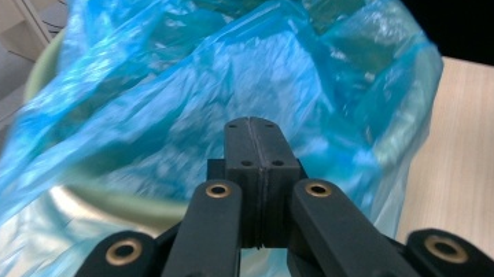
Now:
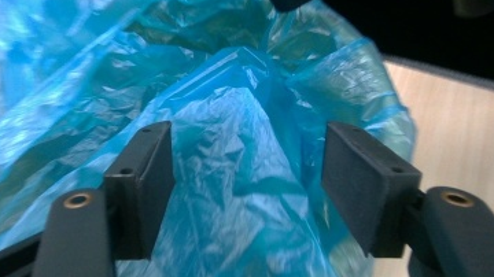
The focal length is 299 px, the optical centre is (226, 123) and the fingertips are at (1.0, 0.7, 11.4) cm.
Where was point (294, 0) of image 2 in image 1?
out of view
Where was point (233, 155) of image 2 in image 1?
[280, 82]
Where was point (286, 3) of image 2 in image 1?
out of view
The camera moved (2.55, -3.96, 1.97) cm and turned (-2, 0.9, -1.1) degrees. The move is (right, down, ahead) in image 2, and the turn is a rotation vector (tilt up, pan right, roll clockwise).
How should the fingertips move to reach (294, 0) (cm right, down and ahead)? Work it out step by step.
In image 1: out of view, so can't triangulate
Depth ≈ 16.2 cm
Right of the camera = (x - centre x) · depth / focal length = (294 - 226) · 16.2 / 299 = 3.7 cm
Down from the camera = (y - centre y) · depth / focal length = (0 - 123) · 16.2 / 299 = -6.7 cm
From the fingertips = (right, down, depth) - fingertips = (3.7, -6.7, 16.2) - (1.0, 0.7, 11.4) = (2.7, -7.4, 4.8) cm
Would the fingertips close on that exact spot? no
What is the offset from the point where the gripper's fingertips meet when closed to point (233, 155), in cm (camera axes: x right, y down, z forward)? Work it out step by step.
In image 1: (280, 82)
Lens distortion: small
With the camera's turn undone = (280, 82) rotated by (2, -0.9, 1.1) degrees = (276, 72)
Disparity in y = 72 - 155 = -83 px
Pixels from centre = 72 - 123 = -51 px
Depth = (focal length · move down - pixels from centre · move ahead) / disparity = (299 · (-3.96) - (-51) · 1.97) / (-83) = (-1184.04 - (-100.47)) / (-83) = -1083.57 / (-83) = 13.1 cm
Right of the camera = (x - centre x) · depth / focal length = (233 - 226) · 13.1 / 299 = 0.3 cm
Down from the camera = (y - centre y) · depth / focal length = (155 - 123) · 13.1 / 299 = 1.4 cm
From the fingertips = (right, down, depth) - fingertips = (0.3, 1.4, 13.1) - (1.0, 0.7, 11.4) = (-0.7, 0.7, 1.7) cm
Would the fingertips close on that exact spot? maybe
